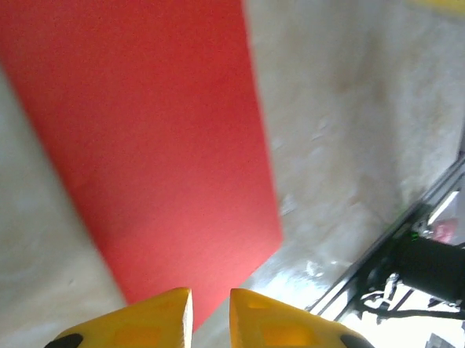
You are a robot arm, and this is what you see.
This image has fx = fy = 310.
The red sheet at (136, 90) is to the right of the end effector, true?
(A) No (B) Yes
Answer: A
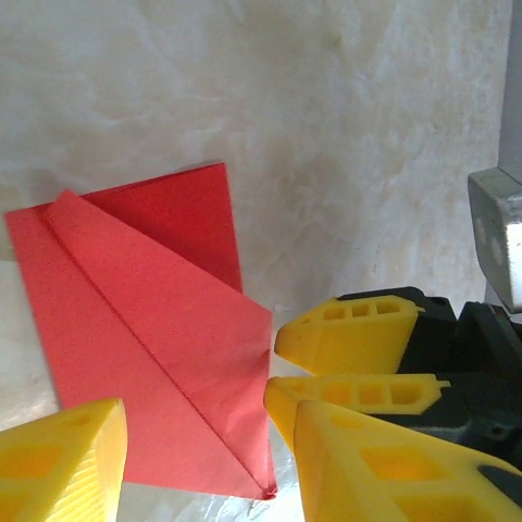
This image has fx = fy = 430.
The red paper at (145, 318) is to the right of the end effector, true?
(A) Yes (B) No
Answer: B
